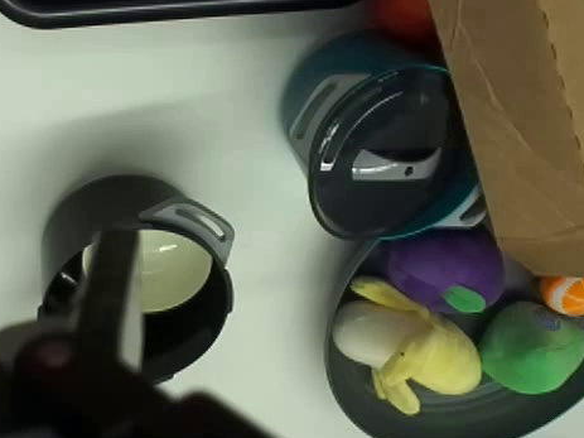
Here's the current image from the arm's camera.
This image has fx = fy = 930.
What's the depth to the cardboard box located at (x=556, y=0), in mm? I'd estimate 467 millimeters.
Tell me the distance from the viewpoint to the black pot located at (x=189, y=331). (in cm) Its depth is about 59.8 centimeters.
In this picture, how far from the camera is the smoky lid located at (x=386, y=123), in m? I'd estimate 0.512 meters.
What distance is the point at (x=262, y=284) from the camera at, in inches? That's 26.5 inches.
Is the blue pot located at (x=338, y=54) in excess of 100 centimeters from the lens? no
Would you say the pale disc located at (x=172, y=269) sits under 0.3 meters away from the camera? no
